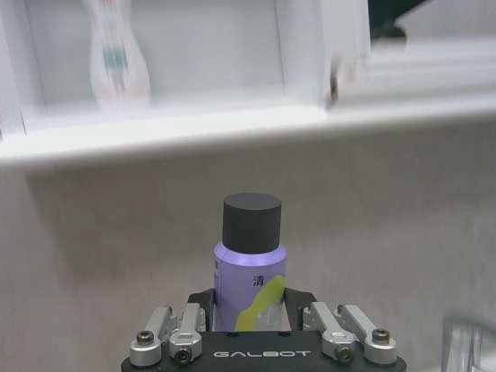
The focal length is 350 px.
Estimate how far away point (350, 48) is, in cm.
32.1
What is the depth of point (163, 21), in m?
0.383
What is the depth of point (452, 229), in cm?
52.7
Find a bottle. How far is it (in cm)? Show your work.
Location: (118, 69)
Edges: (90, 55), (140, 50)
Apparent size = sqrt((140 - 90)**2 + (55 - 50)**2) = 50 px
True size ~ 4.6 cm
Distance from the camera = focal length * true size / apparent size = 350 * 4.6 / 50 = 32.2 cm
